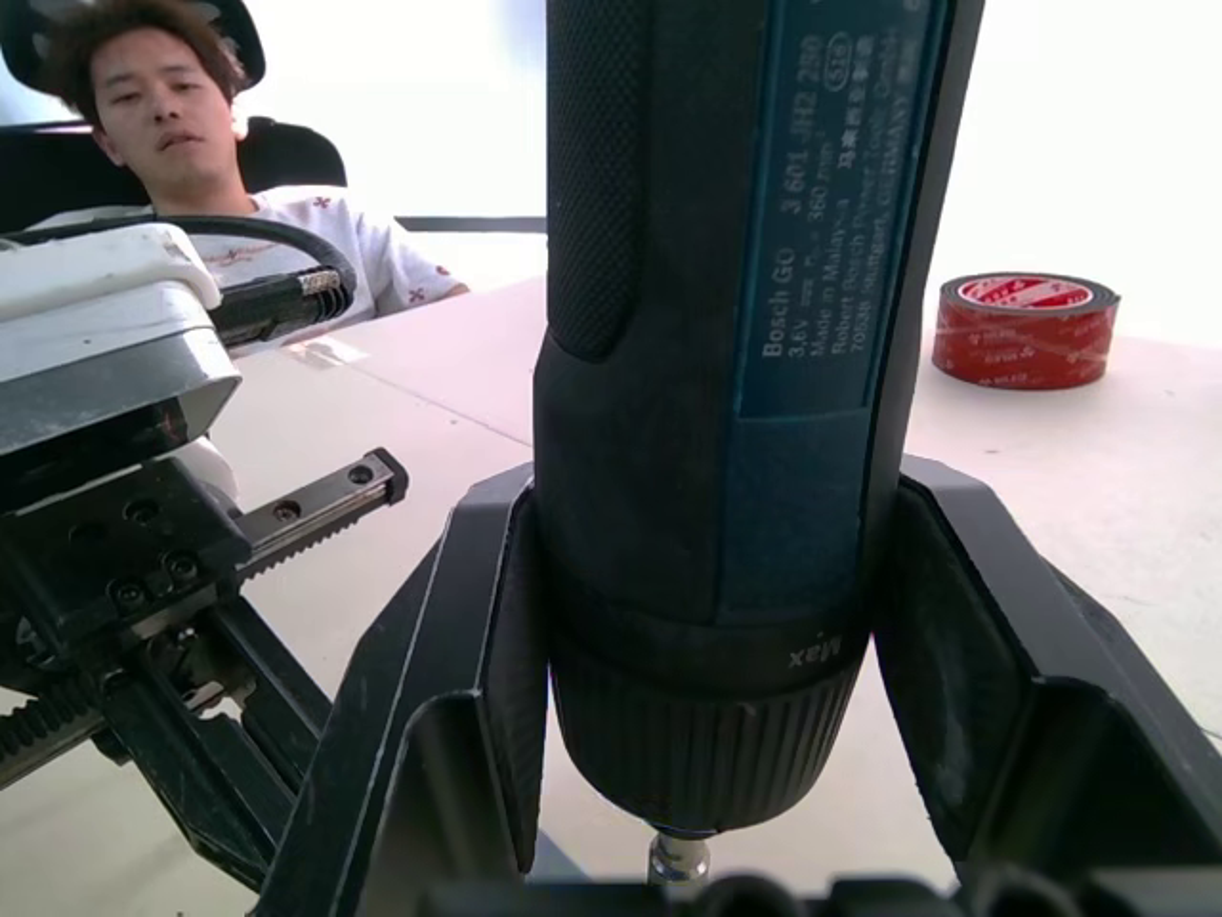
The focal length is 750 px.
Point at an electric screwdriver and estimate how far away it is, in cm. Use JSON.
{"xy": [749, 151], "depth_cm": 5.6}
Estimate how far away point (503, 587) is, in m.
0.07
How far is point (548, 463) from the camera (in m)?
0.07
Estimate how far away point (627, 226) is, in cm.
6.0
